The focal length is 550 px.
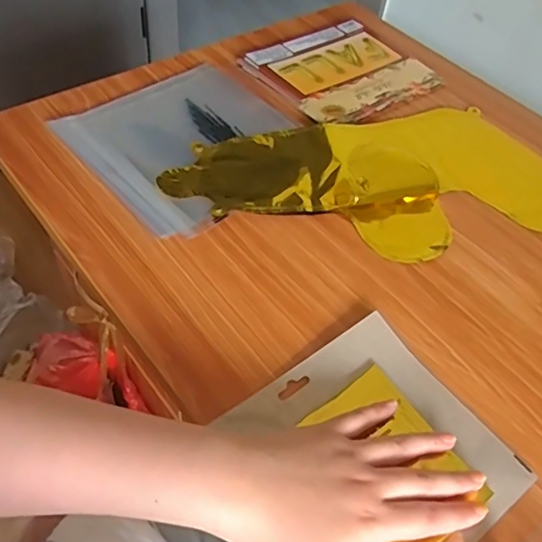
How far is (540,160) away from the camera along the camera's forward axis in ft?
1.918

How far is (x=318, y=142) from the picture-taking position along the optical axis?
0.576 m

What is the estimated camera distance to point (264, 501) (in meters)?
0.312

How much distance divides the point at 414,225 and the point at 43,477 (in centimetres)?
37.4

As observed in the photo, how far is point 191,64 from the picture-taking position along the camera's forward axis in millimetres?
646

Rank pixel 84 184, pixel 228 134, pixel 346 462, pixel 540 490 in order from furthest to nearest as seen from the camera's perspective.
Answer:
pixel 228 134 → pixel 84 184 → pixel 540 490 → pixel 346 462

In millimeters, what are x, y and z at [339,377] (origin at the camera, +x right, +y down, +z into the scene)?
(52, 81, 416)

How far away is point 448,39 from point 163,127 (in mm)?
619

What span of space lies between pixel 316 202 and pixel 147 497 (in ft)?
1.034

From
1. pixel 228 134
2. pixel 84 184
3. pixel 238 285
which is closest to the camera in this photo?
pixel 238 285

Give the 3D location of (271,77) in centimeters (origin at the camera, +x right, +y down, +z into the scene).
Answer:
(0.1, -22.8, 64.2)

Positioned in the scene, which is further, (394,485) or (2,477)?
(394,485)

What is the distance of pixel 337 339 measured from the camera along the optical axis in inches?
16.94

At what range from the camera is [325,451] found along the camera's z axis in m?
0.342

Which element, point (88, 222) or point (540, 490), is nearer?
point (540, 490)

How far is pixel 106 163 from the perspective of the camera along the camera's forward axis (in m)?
0.526

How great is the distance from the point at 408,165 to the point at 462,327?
175 millimetres

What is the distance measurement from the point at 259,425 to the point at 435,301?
191mm

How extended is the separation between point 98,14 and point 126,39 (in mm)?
98

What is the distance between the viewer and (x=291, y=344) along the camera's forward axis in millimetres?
432

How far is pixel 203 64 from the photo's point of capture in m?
0.646

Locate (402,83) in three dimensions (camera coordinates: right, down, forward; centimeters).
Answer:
(15.9, -22.7, 66.0)

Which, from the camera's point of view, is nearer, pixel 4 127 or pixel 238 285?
pixel 238 285
